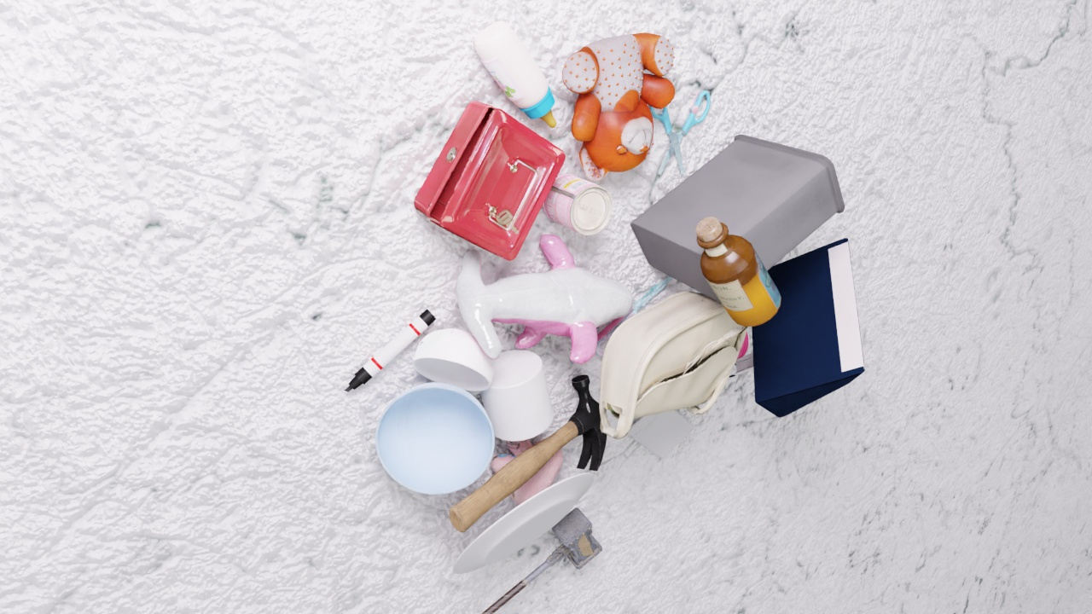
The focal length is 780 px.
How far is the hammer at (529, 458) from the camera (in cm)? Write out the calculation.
Edge pixels: (589, 380), (452, 525)
True size across the line of sight ≈ 27.8 cm
Size in the image = √((589 - 452)² + (525 - 380)²) = 199 px
Depth = focal length × true size / size in the image = 780 × 27.8 / 199 = 109.0 cm
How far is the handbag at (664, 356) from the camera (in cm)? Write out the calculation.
Edge pixels: (601, 361), (736, 361)
True size across the line of sight ≈ 18.3 cm
Size in the image = 736 - 601 = 135 px
Depth = focal length × true size / size in the image = 780 × 18.3 / 135 = 105.7 cm
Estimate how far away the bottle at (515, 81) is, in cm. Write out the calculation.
Edge pixels: (485, 28), (554, 127)
True size across the line of sight ≈ 14.6 cm
Size in the image = √((554 - 485)² + (127 - 28)²) = 121 px
Depth = focal length × true size / size in the image = 780 × 14.6 / 121 = 94.1 cm
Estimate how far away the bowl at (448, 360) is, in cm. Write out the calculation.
Edge pixels: (412, 362), (492, 362)
True size across the line of sight ≈ 10.1 cm
Size in the image = 492 - 412 = 80 px
Depth = focal length × true size / size in the image = 780 × 10.1 / 80 = 98.5 cm
